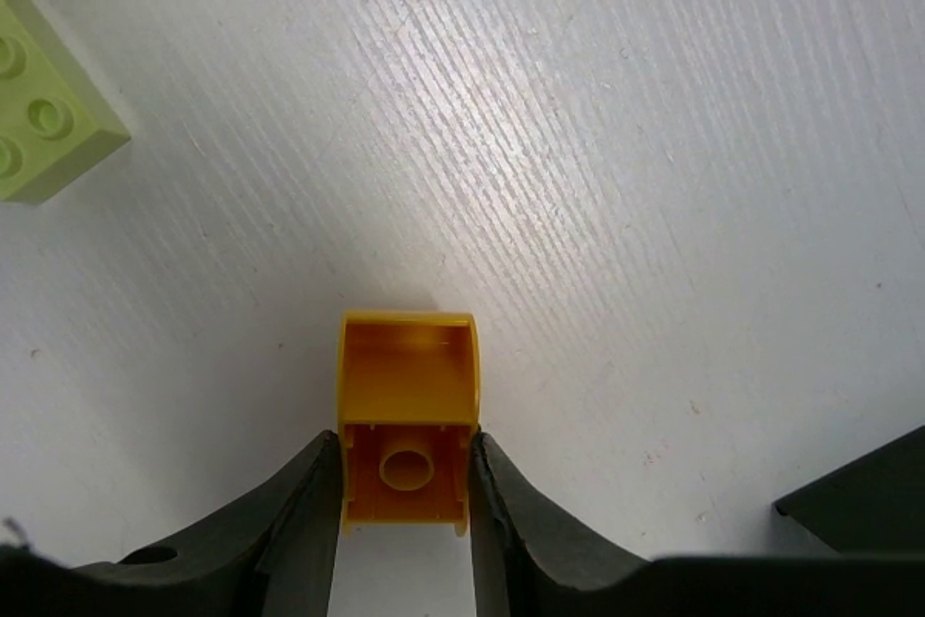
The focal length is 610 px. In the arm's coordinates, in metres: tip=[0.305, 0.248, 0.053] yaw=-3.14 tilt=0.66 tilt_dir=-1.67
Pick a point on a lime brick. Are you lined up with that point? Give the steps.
Lime brick: pixel (22, 111)
Going straight down, the gripper lands at: (406, 446)
Gap right in the picture ≈ -0.091 m
Gap up in the picture ≈ 0.079 m
Picture right, in the arm's axes = (cos(yaw), sin(yaw)) = (cos(-3.14), sin(-3.14)) = (-1.000, -0.002)
Picture up, in the arm's axes = (-sin(yaw), cos(yaw)) = (0.002, -1.000)
Move = gap right × picture right + gap up × picture up = -0.091 × (-1.000, -0.002) + 0.079 × (0.002, -1.000) = (0.091, -0.079) m
Goal = tip + move = (0.305, 0.248) + (0.091, -0.079) = (0.396, 0.169) m
Length of the move = √(0.091² + (-0.079)²) = 0.121 m
Lined up (within 0.02 m)? 0.121 ≥ 0.02, so no
